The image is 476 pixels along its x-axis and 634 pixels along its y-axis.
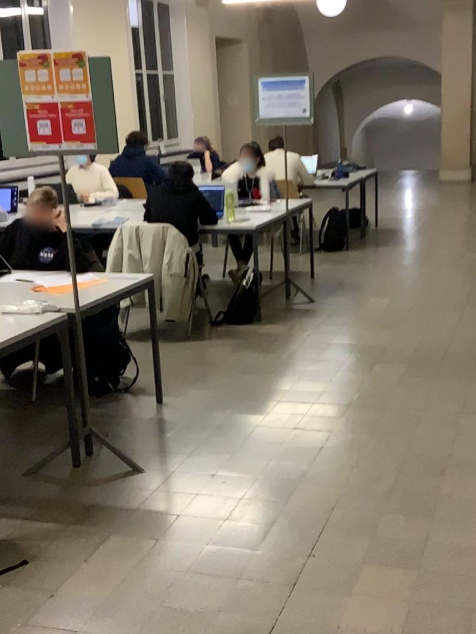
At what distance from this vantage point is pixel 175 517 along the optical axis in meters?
3.59

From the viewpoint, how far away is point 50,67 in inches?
151

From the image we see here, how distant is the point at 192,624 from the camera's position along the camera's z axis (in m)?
2.82

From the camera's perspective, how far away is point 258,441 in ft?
14.2

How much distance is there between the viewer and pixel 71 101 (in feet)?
12.6

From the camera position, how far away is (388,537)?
3.31 metres

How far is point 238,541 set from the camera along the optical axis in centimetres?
336

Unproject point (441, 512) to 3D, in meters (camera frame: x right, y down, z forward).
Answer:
(0.81, 0.78, 3.47)

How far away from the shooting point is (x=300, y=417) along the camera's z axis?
4597 mm

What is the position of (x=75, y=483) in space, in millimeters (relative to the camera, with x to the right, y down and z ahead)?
(-714, 738, 3953)

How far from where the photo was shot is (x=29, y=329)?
377 cm
